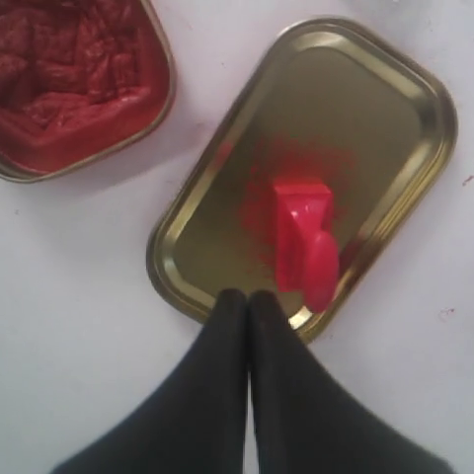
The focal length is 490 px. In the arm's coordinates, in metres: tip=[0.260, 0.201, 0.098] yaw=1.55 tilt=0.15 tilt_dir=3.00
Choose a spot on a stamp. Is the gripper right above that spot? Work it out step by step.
Stamp: at (303, 231)
Going straight down, the gripper lands at: (238, 251)
Error right in the picture: about 0.021 m
Error up in the picture: about 0.019 m
Picture right, in the arm's axes = (cos(yaw), sin(yaw)) = (cos(1.55), sin(1.55)) = (0.021, 1.000)
Picture up, in the arm's axes = (-sin(yaw), cos(yaw)) = (-1.000, 0.021)
Move = error right * picture right + error up * picture up = 0.021 * (0.021, 1.000) + 0.019 * (-1.000, 0.021) = (-0.019, 0.021) m
Goal = tip + move = (0.260, 0.201) + (-0.019, 0.021) = (0.241, 0.222) m
Distance to move = sqrt((-0.019)^2 + 0.021^2) = 0.028 m
Lined up (within 0.02 m)? 0.028 >= 0.02, so no
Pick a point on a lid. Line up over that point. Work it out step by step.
Lid: at (352, 108)
Going straight down, the gripper lands at: (238, 251)
Error right in the picture: about 0.045 m
Error up in the picture: about 0.061 m
Picture right, in the arm's axes = (cos(yaw), sin(yaw)) = (cos(1.55), sin(1.55)) = (0.021, 1.000)
Picture up, in the arm's axes = (-sin(yaw), cos(yaw)) = (-1.000, 0.021)
Move = error right * picture right + error up * picture up = 0.045 * (0.021, 1.000) + 0.061 * (-1.000, 0.021) = (-0.060, 0.046) m
Goal = tip + move = (0.260, 0.201) + (-0.060, 0.046) = (0.200, 0.247) m
Distance to move = sqrt((-0.060)^2 + 0.046^2) = 0.076 m
Lined up to begin with (within 0.02 m)? 0.076 >= 0.02, so no
